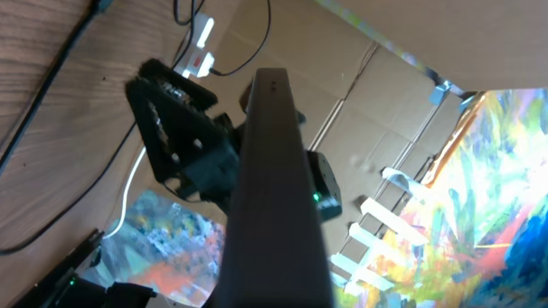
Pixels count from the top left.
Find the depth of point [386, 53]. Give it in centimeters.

About 97.2 centimeters.

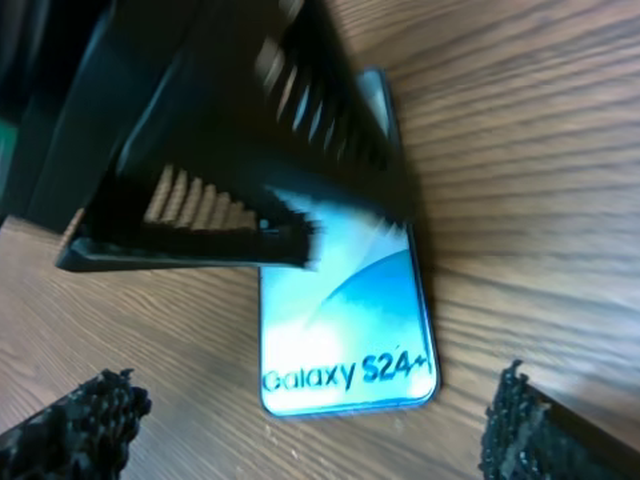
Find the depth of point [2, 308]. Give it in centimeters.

About 57.5 centimeters.

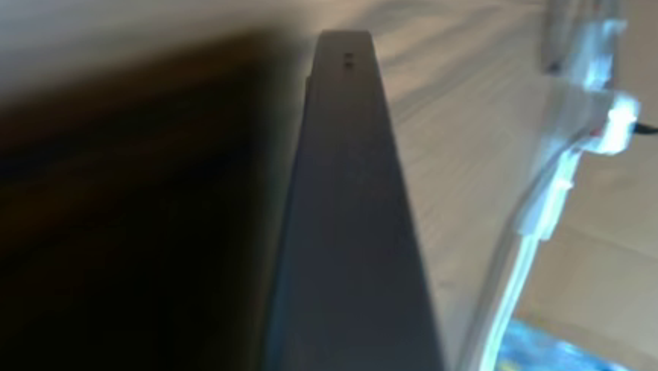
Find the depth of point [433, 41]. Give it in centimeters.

About 13.1 centimeters.

